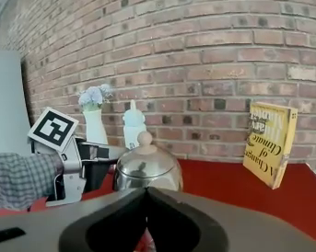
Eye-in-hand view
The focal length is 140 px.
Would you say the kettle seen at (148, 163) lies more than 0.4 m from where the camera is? No.
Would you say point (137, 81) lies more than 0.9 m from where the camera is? No.
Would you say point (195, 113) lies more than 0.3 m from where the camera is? Yes.
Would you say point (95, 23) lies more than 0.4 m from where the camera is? Yes.
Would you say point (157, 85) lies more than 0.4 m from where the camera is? Yes.
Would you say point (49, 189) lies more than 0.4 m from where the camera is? No.
